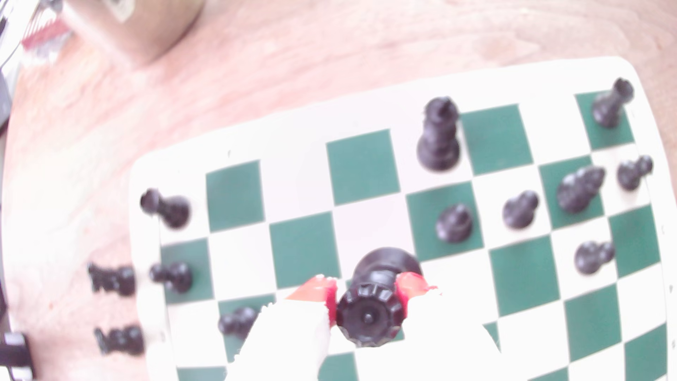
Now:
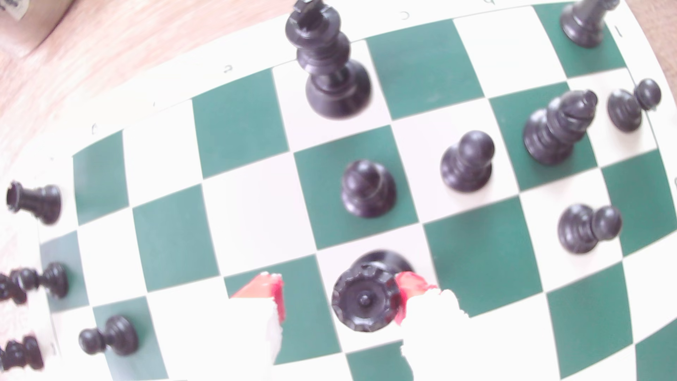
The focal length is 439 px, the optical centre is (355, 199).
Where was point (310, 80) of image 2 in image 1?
[423, 144]
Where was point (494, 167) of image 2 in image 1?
[536, 213]
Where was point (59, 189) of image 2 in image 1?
[188, 200]
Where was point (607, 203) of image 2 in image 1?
[608, 240]
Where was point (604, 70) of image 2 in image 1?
[618, 145]
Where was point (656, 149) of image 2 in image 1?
[649, 204]
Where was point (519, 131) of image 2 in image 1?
[555, 189]
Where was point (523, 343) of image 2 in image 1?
[547, 333]
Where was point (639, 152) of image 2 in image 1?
[636, 205]
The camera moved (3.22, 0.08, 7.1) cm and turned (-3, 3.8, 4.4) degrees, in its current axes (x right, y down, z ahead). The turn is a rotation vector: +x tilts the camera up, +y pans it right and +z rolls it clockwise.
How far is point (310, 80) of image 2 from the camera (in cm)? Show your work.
Same point in image 1: (423, 144)
Lens distortion: small
Corrected for the turn = (423, 144) rotated by (3, -3.8, -4.4) degrees = (389, 117)
Parallax in x = 389 − 310 = 79 px
Pixels from centre = 389 − 355 = 34 px
Depth = (focal length × move right − pixels from centre × move ahead) ÷ parallax = (439 × 3.22 − 34 × 7.1) ÷ 79 = (1413.58 − 241.4) ÷ 79 = 1172.18 ÷ 79 = 14.8 cm
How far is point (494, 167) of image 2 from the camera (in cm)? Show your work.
Same point in image 1: (536, 213)
Lens distortion: too large to triangulate
Depth ≈ 15.0 cm
